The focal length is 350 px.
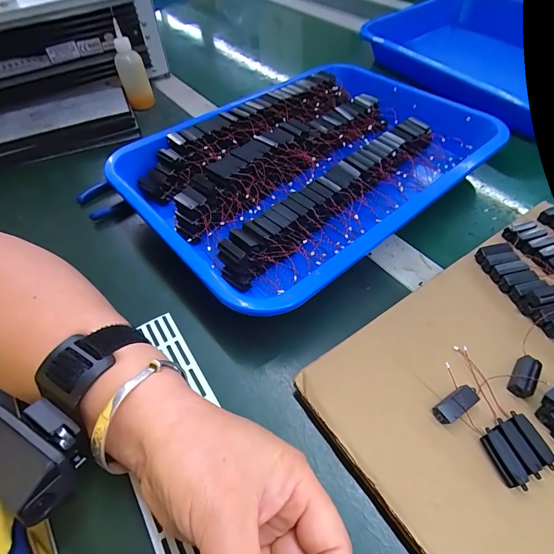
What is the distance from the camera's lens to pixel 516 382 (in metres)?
0.22

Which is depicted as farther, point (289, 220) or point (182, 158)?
point (182, 158)

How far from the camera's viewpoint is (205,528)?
0.14 m

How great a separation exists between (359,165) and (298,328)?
17.6 cm

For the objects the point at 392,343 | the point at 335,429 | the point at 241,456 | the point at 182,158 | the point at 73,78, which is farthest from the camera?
the point at 73,78

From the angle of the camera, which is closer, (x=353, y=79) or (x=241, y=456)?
(x=241, y=456)

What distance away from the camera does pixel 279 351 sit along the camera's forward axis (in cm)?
26.5

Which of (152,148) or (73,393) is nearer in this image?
(73,393)

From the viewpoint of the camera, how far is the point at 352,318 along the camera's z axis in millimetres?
282

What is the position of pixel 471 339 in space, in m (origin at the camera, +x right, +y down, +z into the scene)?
(0.139, 0.045, 0.247)

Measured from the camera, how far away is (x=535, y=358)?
23.1 centimetres

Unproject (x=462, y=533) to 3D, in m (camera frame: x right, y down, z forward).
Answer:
(0.096, 0.133, 0.179)

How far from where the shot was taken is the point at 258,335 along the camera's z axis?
0.902 ft

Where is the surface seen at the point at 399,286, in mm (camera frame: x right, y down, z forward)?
(107, 8, 302)

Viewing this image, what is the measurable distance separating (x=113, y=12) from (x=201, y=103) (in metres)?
0.16

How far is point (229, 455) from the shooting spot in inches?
6.19

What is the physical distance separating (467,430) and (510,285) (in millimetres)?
123

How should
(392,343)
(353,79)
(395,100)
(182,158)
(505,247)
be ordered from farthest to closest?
(353,79), (395,100), (182,158), (505,247), (392,343)

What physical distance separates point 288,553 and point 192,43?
283.5 centimetres

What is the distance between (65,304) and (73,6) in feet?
1.51

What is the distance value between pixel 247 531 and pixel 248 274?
0.18 m

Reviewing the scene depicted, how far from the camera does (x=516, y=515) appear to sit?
0.599 feet

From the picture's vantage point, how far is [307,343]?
0.27 meters
